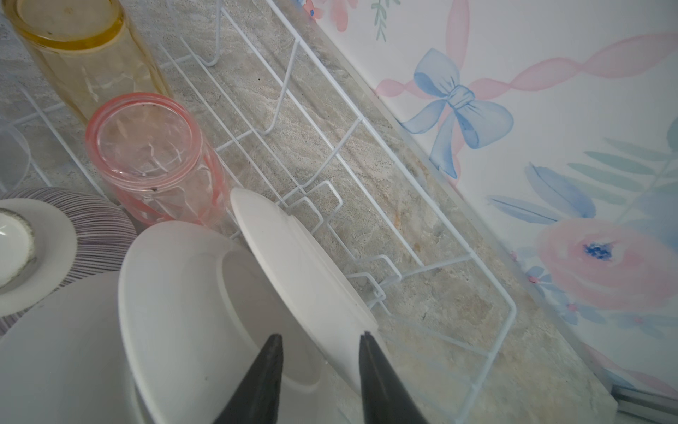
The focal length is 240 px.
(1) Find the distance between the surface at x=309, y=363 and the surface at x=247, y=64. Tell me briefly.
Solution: Around 337 mm.
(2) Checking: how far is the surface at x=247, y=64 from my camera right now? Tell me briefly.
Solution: I'd say 320 mm.
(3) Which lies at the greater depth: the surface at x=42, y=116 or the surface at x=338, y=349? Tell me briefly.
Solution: the surface at x=42, y=116
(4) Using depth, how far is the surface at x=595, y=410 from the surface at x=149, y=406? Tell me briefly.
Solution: My estimate is 549 mm.
